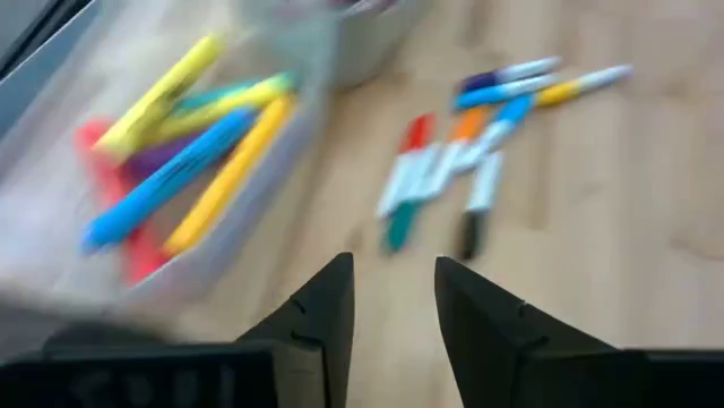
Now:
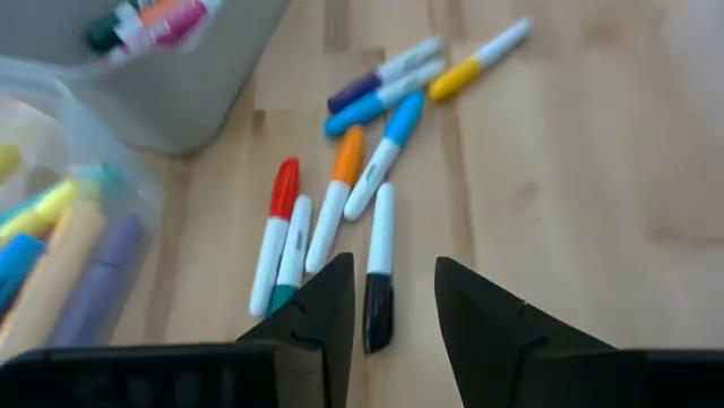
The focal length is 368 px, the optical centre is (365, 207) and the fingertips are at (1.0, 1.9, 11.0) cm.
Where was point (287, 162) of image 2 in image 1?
[426, 115]
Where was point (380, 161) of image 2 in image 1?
[493, 135]
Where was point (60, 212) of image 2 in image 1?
[268, 99]
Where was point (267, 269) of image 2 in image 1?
[398, 186]
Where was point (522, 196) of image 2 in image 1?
[587, 189]
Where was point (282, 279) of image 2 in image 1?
[411, 194]
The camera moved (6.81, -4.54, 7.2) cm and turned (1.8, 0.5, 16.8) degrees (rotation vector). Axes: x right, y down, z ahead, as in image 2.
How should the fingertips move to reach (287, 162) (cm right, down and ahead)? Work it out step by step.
Match in image 1: (426, 115)
Lens distortion: small
Without the rotation = (426, 115) rotated by (-1.8, -0.5, -16.8) degrees = (395, 114)
Disparity in x = 395 - 287 = 108 px
Pixels from centre = 395 - 365 = 30 px
Depth = (focal length * move right - pixels from centre * move ahead) / disparity = (368 * 6.81 - 30 * 7.2) / 108 = (2506.08 - 216) / 108 = 2290.08 / 108 = 21.2 cm
Right of the camera = (x - centre x) * depth / focal length = (287 - 365) * 21.2 / 368 = -4.5 cm
Down from the camera = (y - centre y) * depth / focal length = (162 - 207) * 21.2 / 368 = -2.6 cm
Offset = (right, down, depth) - fingertips = (-4.5, -2.6, 21.2) - (1.0, 1.9, 11.0) = (-5.5, -4.5, 10.2) cm
Between the fingers? no
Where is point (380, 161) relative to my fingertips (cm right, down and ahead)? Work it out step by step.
Match in image 1: (493, 135)
Lens distortion: small
Without the rotation = (493, 135) rotated by (-1.8, -0.5, -16.8) degrees = (464, 114)
Disparity in x = 464 - 380 = 84 px
Pixels from centre = 464 - 365 = 99 px
Depth = (focal length * move right - pixels from centre * move ahead) / disparity = (368 * 6.81 - 99 * 7.2) / 84 = (2506.08 - 712.8) / 84 = 1793.28 / 84 = 21.3 cm
Right of the camera = (x - centre x) * depth / focal length = (380 - 365) * 21.3 / 368 = 0.9 cm
Down from the camera = (y - centre y) * depth / focal length = (161 - 207) * 21.3 / 368 = -2.7 cm
Offset = (right, down, depth) - fingertips = (0.9, -2.7, 21.3) - (1.0, 1.9, 11.0) = (-0.1, -4.6, 10.3) cm
Between the fingers? no
